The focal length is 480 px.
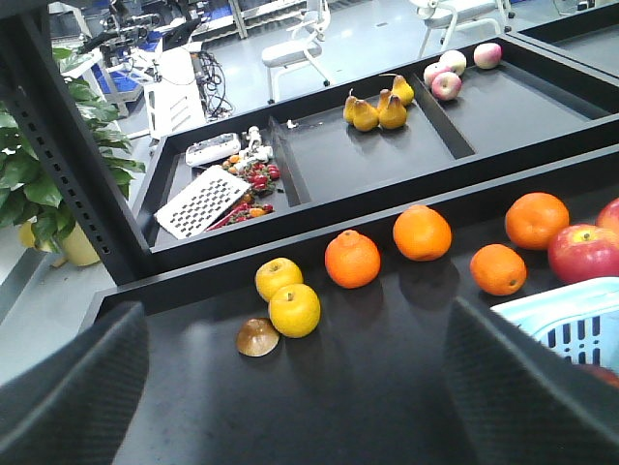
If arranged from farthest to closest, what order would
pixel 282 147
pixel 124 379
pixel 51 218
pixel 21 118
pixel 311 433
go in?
pixel 51 218
pixel 282 147
pixel 21 118
pixel 311 433
pixel 124 379

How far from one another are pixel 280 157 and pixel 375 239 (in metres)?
0.509

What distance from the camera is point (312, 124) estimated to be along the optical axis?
4.877 feet

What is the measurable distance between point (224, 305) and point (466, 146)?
0.640m

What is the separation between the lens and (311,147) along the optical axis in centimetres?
134.7

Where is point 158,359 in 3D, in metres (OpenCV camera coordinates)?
(-0.231, 0.242, 0.791)

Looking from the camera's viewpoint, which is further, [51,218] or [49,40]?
[51,218]

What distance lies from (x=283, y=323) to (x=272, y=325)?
0.155 feet

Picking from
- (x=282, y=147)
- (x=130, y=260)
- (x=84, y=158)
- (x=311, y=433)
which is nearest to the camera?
(x=311, y=433)

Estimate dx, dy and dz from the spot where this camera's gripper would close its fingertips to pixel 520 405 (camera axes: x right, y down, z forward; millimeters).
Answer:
(40, 5, -33)

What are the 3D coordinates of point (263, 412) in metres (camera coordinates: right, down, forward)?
(-0.048, 0.270, 0.652)

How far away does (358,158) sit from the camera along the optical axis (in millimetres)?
1223

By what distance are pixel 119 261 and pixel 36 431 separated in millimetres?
855

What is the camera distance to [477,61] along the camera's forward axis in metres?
1.472

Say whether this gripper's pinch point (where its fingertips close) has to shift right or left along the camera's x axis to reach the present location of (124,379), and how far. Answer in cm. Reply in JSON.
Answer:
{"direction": "left", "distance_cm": 3.8}

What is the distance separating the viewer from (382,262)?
855 mm

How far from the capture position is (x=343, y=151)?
1.276 meters

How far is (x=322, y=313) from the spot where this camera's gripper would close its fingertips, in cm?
67.8

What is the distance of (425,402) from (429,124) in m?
0.838

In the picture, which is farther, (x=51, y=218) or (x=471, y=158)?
(x=51, y=218)

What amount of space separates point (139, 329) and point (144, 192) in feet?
3.815

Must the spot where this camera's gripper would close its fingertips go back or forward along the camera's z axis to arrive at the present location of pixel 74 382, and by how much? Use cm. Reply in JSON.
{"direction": "back", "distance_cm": 3.6}

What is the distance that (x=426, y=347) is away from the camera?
67.6 cm

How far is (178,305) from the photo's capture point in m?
0.895

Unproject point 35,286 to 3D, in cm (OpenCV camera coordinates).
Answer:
(-133.0, 37.3, 243.9)

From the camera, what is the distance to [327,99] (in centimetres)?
153.6

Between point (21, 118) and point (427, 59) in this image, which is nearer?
point (21, 118)
